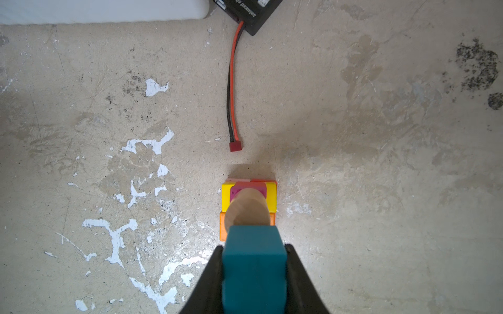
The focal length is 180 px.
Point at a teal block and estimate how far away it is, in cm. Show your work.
Position in the image: (254, 254)
Edges: (222, 269), (285, 269)
Span in pixels = 285 − 222 = 63 px
Real span ≈ 2.7 cm
Depth = focal length × real span / span in pixels = 180 × 2.7 / 63 = 7.7 cm
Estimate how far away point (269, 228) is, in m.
0.101
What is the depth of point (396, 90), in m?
0.210
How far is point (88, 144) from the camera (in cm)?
22.5
